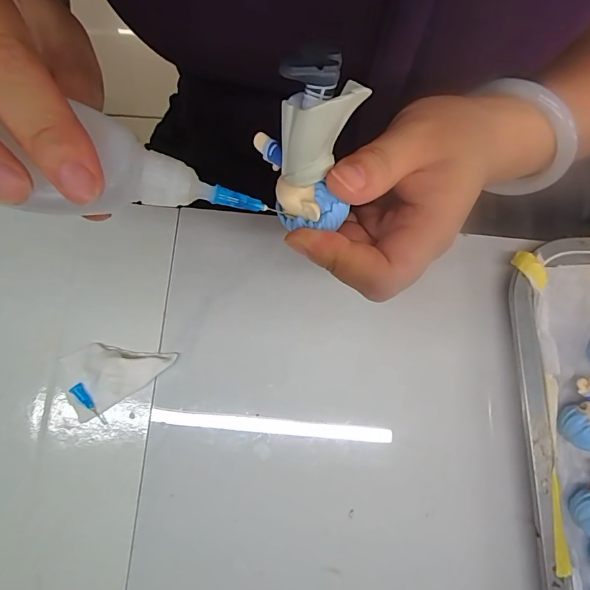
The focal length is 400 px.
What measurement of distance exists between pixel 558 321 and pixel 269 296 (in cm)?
18.6

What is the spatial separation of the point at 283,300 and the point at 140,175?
15.2 centimetres

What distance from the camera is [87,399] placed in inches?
9.72

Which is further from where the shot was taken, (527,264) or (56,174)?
(527,264)

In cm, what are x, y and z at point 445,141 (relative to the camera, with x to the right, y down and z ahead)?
(5.7, -5.8, 15.2)

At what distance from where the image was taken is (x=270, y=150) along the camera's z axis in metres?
0.140

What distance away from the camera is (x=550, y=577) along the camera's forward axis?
22.2 centimetres

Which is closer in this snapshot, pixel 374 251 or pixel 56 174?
pixel 56 174

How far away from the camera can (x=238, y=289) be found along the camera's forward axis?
0.873 ft

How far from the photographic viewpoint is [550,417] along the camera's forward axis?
23.8 centimetres

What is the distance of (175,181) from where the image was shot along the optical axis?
0.422ft

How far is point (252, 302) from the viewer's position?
26.5cm

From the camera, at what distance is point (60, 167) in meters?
0.110

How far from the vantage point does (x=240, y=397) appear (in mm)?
256

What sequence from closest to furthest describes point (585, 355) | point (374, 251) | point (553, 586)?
1. point (374, 251)
2. point (553, 586)
3. point (585, 355)

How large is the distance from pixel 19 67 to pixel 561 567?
12.66 inches

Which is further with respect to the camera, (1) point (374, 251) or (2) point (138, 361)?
(2) point (138, 361)

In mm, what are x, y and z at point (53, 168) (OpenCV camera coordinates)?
(-65, -34, 109)

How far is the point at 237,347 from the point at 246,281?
0.141ft

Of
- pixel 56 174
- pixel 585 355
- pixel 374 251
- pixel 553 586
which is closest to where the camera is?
pixel 56 174

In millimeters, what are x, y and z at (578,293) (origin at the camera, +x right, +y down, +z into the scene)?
(183, -1, 261)

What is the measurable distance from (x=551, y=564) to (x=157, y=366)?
0.251 metres

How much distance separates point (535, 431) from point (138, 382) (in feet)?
0.780
